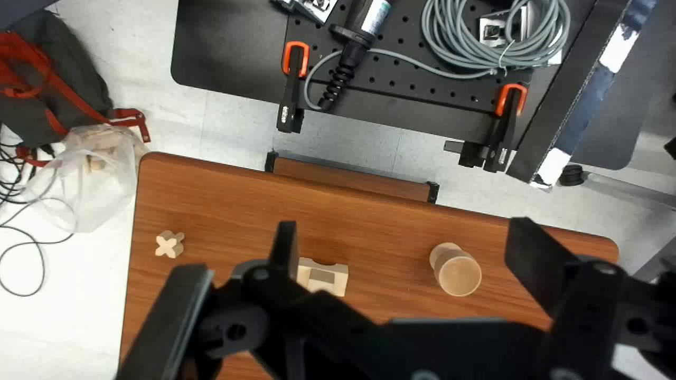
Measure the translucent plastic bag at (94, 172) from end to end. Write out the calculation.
True size ≈ 35.9 cm
Edges: (53, 223), (129, 130)
Size in pixels = sqrt((129 - 53)^2 + (223 - 130)^2) = 120 px
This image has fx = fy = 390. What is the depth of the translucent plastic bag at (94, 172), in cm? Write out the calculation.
Distance = focal length * true size / size in pixels = 390 * 35.9 / 120 = 116.7 cm
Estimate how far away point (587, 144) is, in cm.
49.6
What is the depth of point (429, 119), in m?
0.494
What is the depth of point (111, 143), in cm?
114.0
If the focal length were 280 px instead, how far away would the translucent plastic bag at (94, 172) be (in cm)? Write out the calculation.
Distance = focal length * true size / size in pixels = 280 * 35.9 / 120 = 83.8 cm
